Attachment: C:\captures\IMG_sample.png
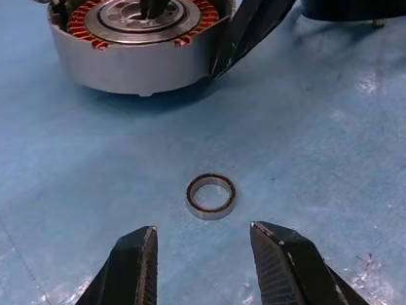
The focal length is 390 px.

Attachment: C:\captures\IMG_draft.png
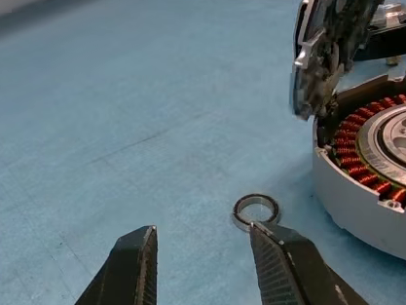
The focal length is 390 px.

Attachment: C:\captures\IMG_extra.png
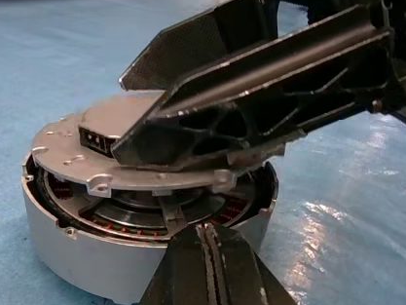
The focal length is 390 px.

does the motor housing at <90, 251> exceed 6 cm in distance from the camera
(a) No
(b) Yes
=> b
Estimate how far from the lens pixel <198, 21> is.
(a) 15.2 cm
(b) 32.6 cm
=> a
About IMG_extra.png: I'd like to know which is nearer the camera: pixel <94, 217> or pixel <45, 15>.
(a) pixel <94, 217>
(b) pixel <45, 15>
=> a
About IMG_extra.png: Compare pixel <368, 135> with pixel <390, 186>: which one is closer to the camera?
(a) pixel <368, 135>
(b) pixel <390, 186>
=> b
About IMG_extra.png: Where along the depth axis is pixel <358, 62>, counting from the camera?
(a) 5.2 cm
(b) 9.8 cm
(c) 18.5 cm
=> b
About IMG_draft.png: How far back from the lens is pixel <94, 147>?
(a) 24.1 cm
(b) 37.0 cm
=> a
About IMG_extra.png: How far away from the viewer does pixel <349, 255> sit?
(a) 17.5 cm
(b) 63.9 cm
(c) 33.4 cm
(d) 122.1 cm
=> a
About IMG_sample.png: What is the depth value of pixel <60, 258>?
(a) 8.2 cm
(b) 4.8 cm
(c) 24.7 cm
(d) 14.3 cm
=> d
